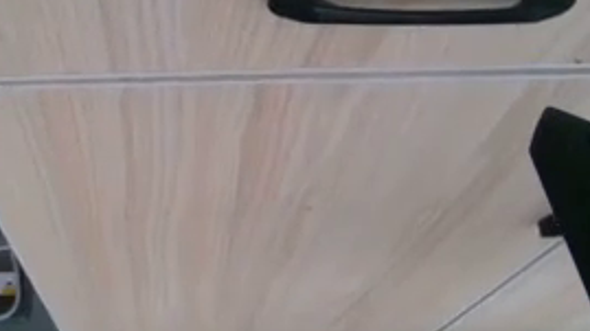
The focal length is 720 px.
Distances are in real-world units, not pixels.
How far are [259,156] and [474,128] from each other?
12.2cm

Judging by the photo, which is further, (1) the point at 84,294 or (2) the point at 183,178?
(1) the point at 84,294

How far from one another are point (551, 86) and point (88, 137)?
244mm

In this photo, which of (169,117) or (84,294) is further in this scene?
(84,294)

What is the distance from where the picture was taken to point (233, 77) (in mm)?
349

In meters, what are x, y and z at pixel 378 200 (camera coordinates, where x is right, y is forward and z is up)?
(0.055, 0.504, -0.023)

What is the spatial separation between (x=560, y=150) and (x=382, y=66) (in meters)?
0.231

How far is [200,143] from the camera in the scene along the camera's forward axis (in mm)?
402

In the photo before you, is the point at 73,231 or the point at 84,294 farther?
the point at 84,294

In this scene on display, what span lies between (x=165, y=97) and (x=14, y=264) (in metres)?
0.719

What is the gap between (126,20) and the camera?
0.300 meters

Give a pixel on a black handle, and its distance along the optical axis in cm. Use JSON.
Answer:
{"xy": [420, 16], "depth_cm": 30.0}

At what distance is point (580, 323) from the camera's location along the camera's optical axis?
910mm

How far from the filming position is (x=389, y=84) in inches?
14.66

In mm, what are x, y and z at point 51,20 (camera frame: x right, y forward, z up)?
(-100, 291, 60)

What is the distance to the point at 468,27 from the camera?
1.109 feet

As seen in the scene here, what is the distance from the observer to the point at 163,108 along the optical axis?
0.365 meters

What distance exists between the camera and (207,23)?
12.11 inches
